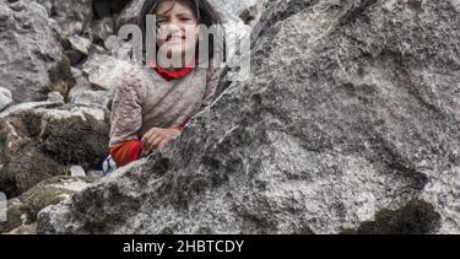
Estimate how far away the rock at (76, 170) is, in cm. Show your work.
Endpoints: (68, 170), (84, 170)
Physical size: about 11.3 cm
Apparent size = 84 - 68 = 16 px
Focal length: about 1440 px
Distance from the camera = focal length * physical size / apparent size = 1440 * 11.3 / 16 = 1017.0 cm
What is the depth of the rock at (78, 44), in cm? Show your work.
Endpoints: (67, 38), (90, 46)
Physical size: about 27.8 cm
Apparent size = sqrt((90 - 67)^2 + (46 - 38)^2) = 24 px
Distance from the camera = focal length * physical size / apparent size = 1440 * 27.8 / 24 = 1668.0 cm
